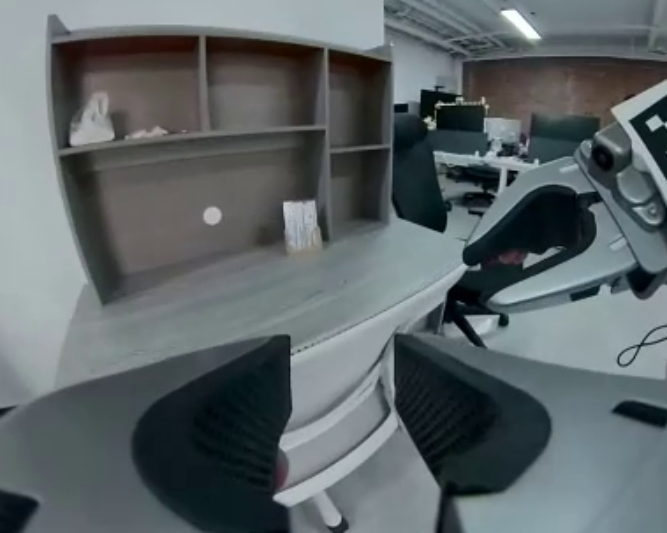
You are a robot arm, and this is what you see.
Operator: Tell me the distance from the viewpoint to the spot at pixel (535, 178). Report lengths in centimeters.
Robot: ~15.7 centimeters.
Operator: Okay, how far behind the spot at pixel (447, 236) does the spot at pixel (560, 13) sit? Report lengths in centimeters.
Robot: ~107.8 centimeters.
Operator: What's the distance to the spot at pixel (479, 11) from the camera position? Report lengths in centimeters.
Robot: ~239.7 centimeters.
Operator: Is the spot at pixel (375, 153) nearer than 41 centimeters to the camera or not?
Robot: Nope.
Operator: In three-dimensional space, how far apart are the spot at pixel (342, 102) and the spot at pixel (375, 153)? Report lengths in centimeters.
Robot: ~21.0 centimeters.
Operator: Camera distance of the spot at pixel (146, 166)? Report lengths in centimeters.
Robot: ~54.4 centimeters.
